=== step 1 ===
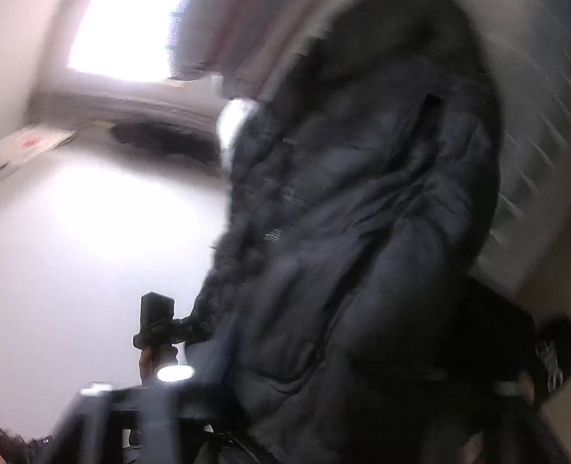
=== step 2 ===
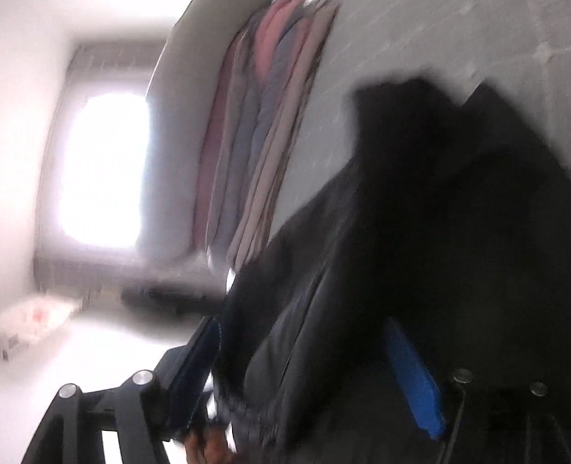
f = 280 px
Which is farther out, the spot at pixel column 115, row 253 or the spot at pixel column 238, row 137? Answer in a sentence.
It would be the spot at pixel column 115, row 253.

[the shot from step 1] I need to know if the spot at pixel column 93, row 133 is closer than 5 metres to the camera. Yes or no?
yes

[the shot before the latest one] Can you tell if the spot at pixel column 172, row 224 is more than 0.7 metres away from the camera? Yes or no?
yes

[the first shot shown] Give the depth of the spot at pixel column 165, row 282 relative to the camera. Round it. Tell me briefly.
1.3 metres.

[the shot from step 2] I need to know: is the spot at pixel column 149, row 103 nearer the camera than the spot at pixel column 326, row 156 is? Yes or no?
no

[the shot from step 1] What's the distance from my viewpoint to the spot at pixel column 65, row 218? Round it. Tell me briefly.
About 1.3 metres from the camera.

